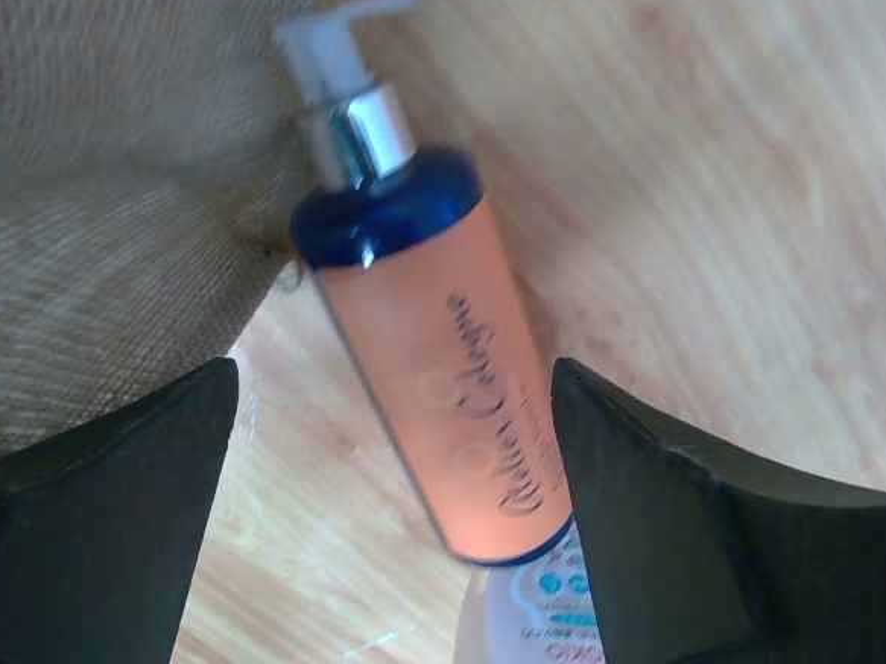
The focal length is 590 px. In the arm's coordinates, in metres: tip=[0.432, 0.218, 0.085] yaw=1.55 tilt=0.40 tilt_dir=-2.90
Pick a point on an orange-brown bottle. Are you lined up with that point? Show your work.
Orange-brown bottle: pixel (397, 237)
Spot straight below the gripper: (400, 344)
Offset right in the image ≈ 0.000 m
Offset up in the image ≈ 0.031 m
Image right, in the arm's axes = (cos(yaw), sin(yaw)) = (cos(1.55), sin(1.55)) = (0.021, 1.000)
Image up, in the arm's axes = (-sin(yaw), cos(yaw)) = (-1.000, 0.021)
Move = offset right × image right + offset up × image up = 0.000 × (0.021, 1.000) + 0.031 × (-1.000, 0.021) = (-0.031, 0.001) m
Goal = tip + move = (0.432, 0.218) + (-0.031, 0.001) = (0.401, 0.219) m
Distance to move = √((-0.031)² + 0.001²) = 0.031 m
Lined up (within 0.02 m)? 0.031 ≥ 0.02, so no
